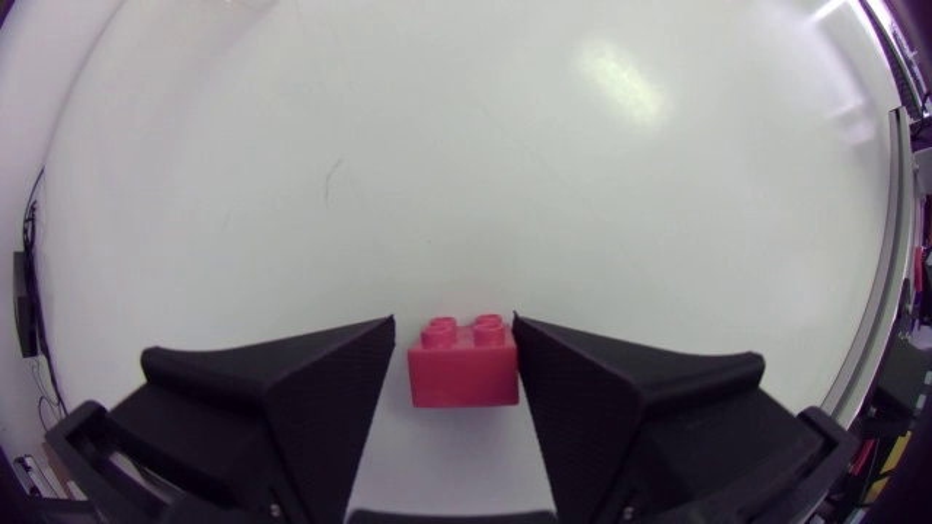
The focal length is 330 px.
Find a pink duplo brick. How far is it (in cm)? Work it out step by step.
Location: (460, 357)
Edge pixels: (408, 363), (516, 359)
Apparent span = sqrt((516 - 408)^2 + (363 - 359)^2) = 108 px
Real span: about 3.1 cm
Depth = focal length * real span / apparent span = 330 * 3.1 / 108 = 9.5 cm
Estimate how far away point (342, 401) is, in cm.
6.5
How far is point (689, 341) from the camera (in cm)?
11.0
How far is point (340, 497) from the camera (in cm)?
6.0
